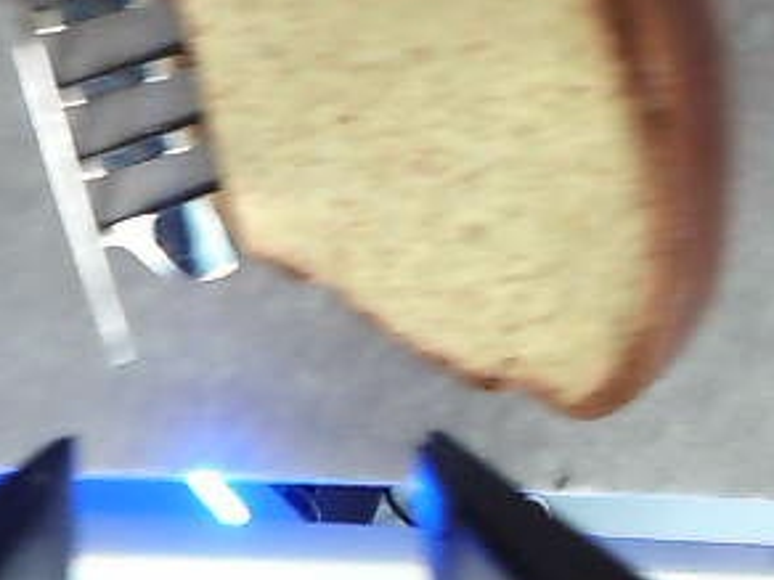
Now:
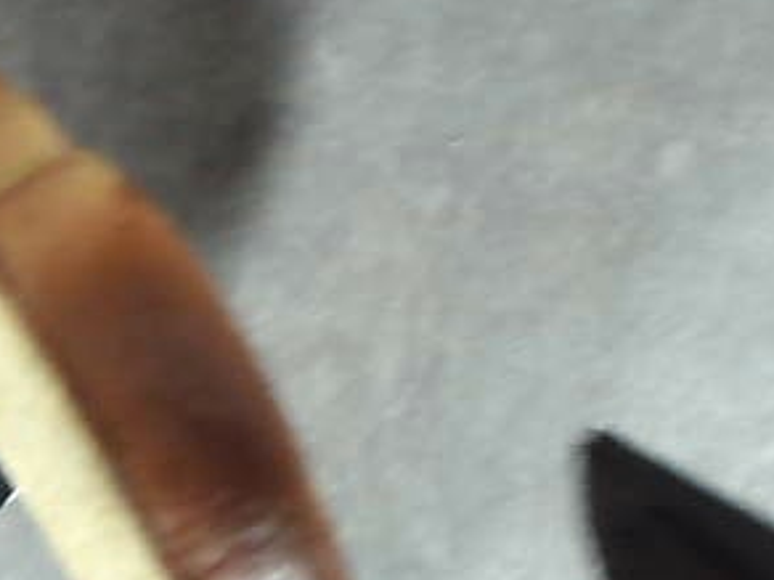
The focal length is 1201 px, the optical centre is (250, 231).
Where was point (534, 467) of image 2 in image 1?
hidden
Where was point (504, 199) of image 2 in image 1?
hidden
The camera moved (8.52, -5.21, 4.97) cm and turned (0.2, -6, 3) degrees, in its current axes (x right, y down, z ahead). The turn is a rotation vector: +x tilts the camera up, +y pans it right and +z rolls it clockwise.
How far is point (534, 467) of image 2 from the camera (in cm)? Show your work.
In image 1: hidden, so can't triangulate
Depth by eye ~ 31.8 cm
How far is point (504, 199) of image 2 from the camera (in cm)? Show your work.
In image 1: hidden, so can't triangulate
Depth by eye ~ 28.7 cm
